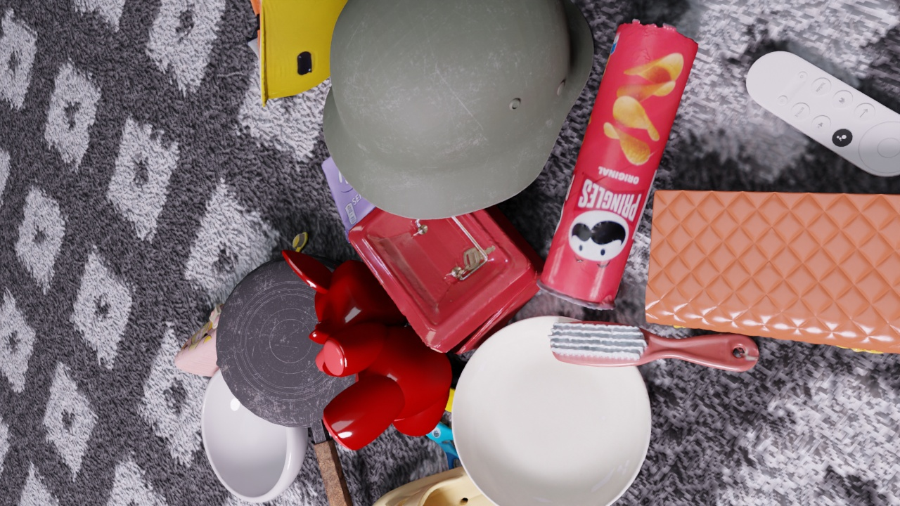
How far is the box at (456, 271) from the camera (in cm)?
64.3
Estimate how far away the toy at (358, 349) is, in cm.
64.8
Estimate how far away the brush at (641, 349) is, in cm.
54.6
